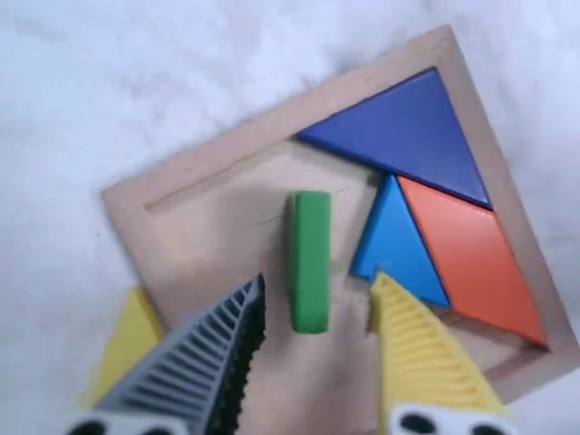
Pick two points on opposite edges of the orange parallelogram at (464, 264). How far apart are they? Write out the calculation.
Actual size ≈ 2.4 cm
Edges: (439, 275), (508, 246)
Size in the image = sqrt((508 - 439)^2 + (275 - 246)^2) = 75 px
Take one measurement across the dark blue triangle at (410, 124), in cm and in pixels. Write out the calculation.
Actual size ≈ 3.4 cm
Edges: (393, 173), (431, 68)
Size in the image = sqrt((431 - 393)^2 + (173 - 68)^2) = 112 px
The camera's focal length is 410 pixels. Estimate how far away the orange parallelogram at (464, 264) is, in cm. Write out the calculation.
Distance from the camera = focal length * actual size / size in the image = 410 * 2.4 / 75 = 13.1 cm
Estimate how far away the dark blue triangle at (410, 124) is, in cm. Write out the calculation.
Distance from the camera = focal length * actual size / size in the image = 410 * 3.4 / 112 = 12.4 cm
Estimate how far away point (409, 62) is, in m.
0.126
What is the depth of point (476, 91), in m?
0.127
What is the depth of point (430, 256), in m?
0.129
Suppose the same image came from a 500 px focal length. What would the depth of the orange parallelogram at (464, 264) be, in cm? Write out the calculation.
Distance from the camera = focal length * actual size / size in the image = 500 * 2.4 / 75 = 16.0 cm
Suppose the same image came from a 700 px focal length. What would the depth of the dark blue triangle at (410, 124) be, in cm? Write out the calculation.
Distance from the camera = focal length * actual size / size in the image = 700 * 3.4 / 112 = 21.2 cm
